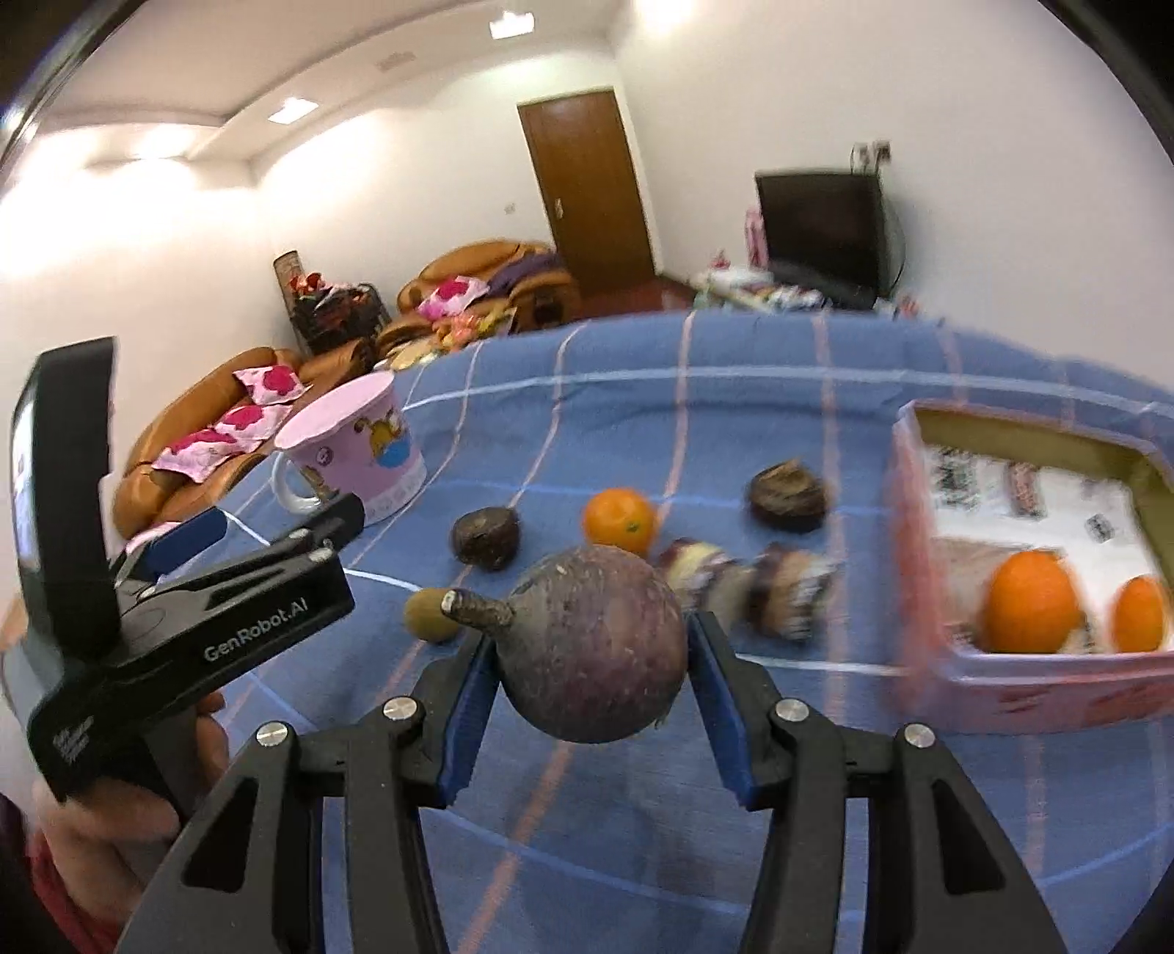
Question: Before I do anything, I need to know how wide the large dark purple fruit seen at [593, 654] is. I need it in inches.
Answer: 1.7

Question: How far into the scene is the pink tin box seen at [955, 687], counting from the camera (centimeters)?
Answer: 9.3

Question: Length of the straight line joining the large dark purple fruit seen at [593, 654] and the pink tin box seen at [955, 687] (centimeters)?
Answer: 11.1

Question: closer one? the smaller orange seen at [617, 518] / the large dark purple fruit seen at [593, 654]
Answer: large dark purple fruit

